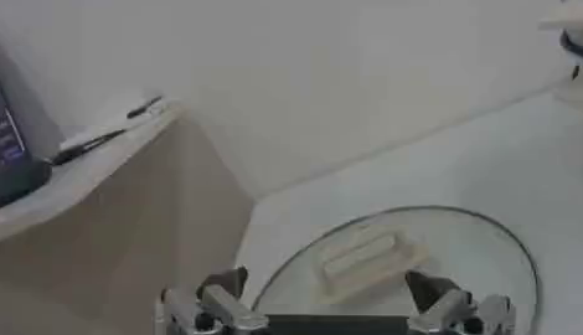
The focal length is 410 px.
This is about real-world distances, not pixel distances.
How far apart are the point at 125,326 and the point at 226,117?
0.52m

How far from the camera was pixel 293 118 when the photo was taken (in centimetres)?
67.9

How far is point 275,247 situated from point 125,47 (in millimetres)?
392

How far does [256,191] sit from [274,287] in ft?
0.96

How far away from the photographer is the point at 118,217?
0.77 metres

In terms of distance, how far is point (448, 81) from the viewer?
2.088ft

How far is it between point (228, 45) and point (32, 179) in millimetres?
327

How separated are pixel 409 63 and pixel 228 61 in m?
0.28

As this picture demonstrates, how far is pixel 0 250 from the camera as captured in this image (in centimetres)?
81.7

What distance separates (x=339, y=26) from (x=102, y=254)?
24.12 inches

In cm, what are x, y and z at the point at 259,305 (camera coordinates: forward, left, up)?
(44.2, 3.4, -15.0)

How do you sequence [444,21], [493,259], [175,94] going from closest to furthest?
1. [493,259]
2. [444,21]
3. [175,94]

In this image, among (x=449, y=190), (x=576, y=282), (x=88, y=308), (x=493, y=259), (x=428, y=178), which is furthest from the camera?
(x=88, y=308)

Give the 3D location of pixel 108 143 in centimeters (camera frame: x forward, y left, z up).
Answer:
(56.6, 24.8, 3.3)

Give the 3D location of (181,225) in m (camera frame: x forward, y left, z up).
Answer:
(0.769, 0.204, -0.108)

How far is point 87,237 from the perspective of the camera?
792 mm

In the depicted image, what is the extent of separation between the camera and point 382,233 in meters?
0.36

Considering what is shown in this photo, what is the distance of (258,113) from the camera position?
2.230 ft

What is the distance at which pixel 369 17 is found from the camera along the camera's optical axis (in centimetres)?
61.0

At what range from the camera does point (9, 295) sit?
86.2cm

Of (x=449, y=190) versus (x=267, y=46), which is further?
(x=267, y=46)

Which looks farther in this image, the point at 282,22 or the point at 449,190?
the point at 282,22

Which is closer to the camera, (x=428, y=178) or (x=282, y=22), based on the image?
(x=428, y=178)
